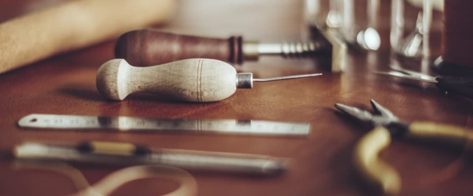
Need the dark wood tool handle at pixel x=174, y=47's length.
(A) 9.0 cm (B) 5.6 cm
(A) 9.0 cm
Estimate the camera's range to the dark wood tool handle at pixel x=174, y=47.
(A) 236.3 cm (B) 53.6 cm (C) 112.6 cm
(B) 53.6 cm
